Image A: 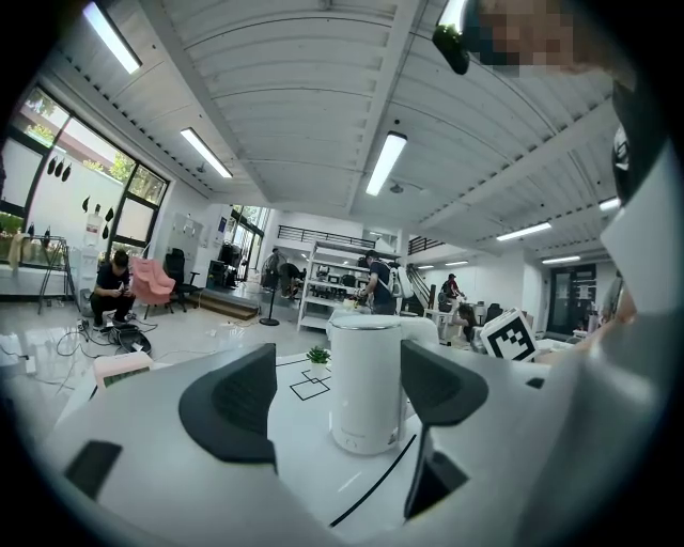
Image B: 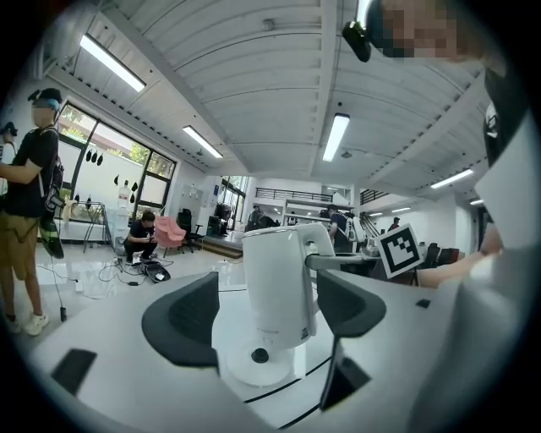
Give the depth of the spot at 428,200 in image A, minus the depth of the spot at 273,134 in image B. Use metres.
0.40 m
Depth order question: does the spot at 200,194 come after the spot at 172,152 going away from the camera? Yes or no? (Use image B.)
yes
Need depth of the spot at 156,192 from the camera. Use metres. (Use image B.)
roughly 2.97 m
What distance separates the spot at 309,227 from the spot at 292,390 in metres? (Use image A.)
roughly 4.82 m
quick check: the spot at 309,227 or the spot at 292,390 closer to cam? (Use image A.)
the spot at 292,390
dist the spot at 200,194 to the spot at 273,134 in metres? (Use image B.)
roughly 2.96 m
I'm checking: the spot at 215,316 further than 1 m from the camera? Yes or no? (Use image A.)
yes
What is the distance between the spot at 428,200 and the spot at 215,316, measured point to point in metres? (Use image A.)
roughly 4.51 m
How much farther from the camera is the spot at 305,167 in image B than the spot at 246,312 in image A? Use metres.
0.51 m
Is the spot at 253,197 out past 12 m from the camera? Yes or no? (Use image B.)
no
